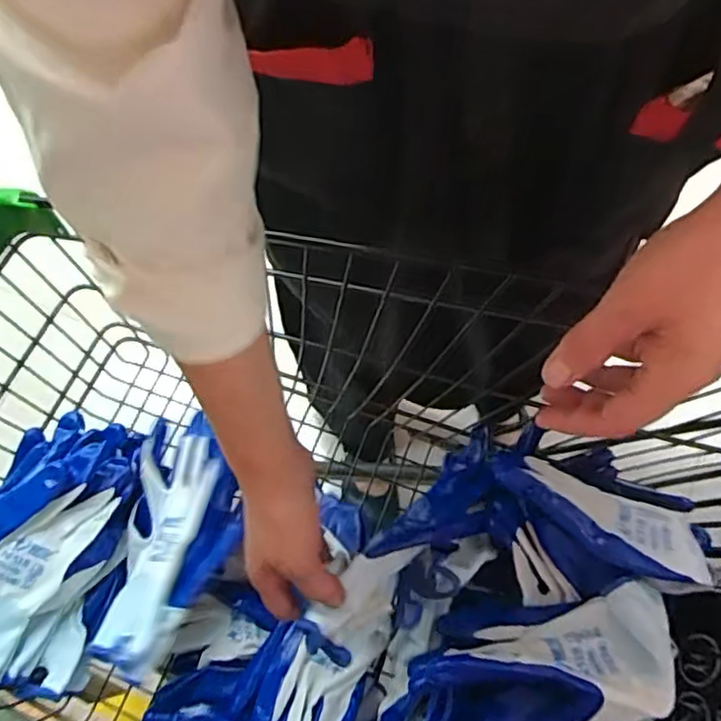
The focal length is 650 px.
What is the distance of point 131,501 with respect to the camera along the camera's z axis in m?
0.600

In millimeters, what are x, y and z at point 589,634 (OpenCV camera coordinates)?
(163, 195, 465)

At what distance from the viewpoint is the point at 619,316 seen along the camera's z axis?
288 mm

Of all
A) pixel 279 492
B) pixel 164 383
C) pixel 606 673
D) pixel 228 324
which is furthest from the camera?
pixel 164 383

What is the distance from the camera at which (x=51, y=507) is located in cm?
54.3

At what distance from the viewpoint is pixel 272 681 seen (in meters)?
0.570

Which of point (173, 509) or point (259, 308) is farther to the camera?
point (173, 509)

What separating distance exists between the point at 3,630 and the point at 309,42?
20.45 inches

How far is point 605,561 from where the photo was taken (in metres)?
0.490

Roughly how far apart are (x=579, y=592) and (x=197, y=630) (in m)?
0.337

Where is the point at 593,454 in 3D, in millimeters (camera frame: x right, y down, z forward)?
(212, 85, 593)

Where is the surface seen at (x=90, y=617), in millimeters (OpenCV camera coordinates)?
(-244, 231, 588)

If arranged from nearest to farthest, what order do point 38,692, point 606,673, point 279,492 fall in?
point 279,492 < point 606,673 < point 38,692

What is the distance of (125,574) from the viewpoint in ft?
1.987

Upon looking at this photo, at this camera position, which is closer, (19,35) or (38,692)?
(19,35)

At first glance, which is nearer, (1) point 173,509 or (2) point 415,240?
(2) point 415,240

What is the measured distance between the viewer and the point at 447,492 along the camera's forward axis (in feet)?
1.852

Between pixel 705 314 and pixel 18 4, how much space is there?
0.951ft

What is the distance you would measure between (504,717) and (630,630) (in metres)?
0.109

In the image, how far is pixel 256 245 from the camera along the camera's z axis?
13.99 inches

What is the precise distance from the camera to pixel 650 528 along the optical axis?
0.504m

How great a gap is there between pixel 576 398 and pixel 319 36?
0.760 feet

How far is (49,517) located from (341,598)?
26.9cm
